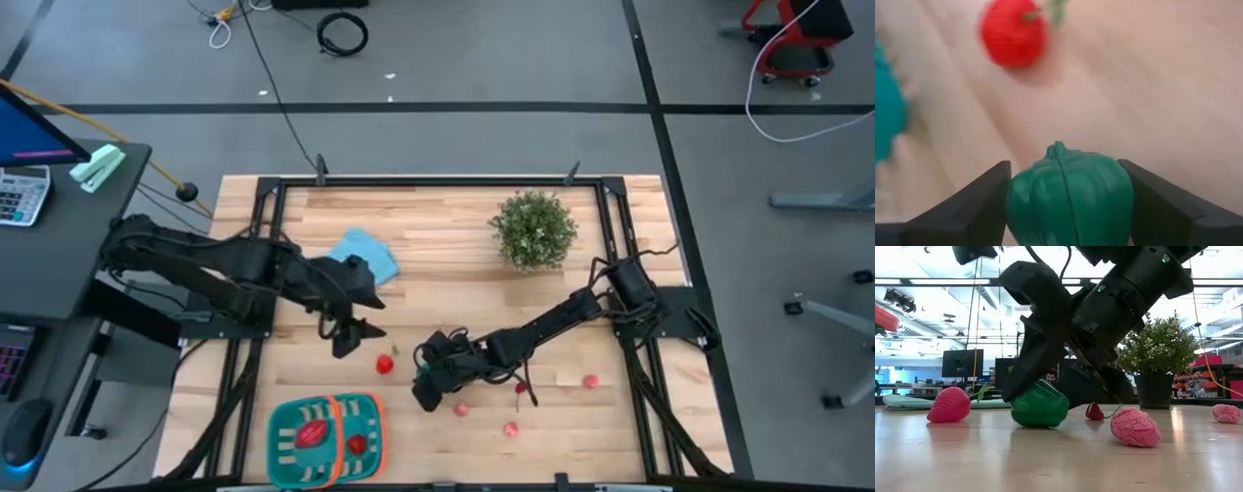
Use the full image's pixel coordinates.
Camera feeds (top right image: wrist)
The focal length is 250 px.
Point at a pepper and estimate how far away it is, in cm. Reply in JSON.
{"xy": [1068, 203], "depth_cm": 7.3}
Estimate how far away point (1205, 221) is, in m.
0.058
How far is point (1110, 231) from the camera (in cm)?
7.6
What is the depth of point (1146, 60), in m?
0.120
